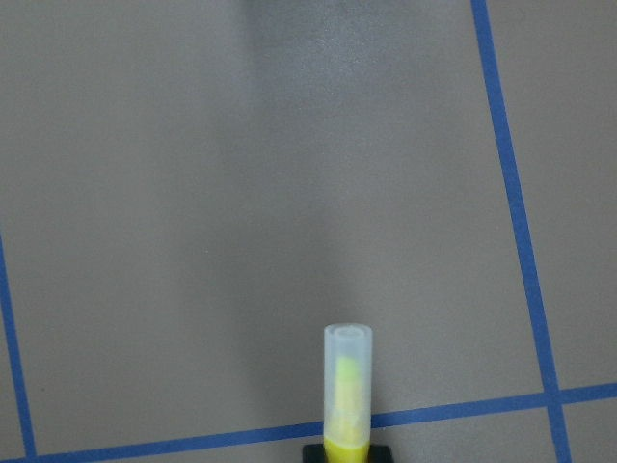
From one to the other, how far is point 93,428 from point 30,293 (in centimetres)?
11.9

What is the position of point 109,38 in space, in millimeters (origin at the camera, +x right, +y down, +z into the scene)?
(-156, -150, 347)

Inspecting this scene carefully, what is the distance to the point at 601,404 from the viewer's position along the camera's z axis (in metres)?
0.301

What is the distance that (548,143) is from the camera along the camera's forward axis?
30.5cm

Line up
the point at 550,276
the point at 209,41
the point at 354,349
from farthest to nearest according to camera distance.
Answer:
the point at 209,41 > the point at 550,276 > the point at 354,349

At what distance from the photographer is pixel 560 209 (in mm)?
304

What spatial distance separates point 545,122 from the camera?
0.305 metres

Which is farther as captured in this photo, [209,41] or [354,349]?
[209,41]

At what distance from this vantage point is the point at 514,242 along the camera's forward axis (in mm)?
309

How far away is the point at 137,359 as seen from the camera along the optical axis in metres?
0.346

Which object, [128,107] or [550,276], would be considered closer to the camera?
[550,276]

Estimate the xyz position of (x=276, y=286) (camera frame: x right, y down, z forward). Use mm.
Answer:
(-24, 43, 331)

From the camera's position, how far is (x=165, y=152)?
34.2 cm

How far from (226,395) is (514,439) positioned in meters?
0.209

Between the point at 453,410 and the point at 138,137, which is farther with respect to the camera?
the point at 138,137

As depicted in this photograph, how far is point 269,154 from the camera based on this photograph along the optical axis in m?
0.331

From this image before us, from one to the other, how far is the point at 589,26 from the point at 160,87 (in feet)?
1.015

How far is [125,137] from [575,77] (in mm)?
329

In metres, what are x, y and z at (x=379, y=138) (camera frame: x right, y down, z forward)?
(0.051, -0.066, 0.321)

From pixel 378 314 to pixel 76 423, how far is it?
10.03 inches

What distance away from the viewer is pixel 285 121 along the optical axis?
1.081 feet

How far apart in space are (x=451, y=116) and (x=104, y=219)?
0.896ft

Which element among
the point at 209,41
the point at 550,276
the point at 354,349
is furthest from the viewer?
the point at 209,41
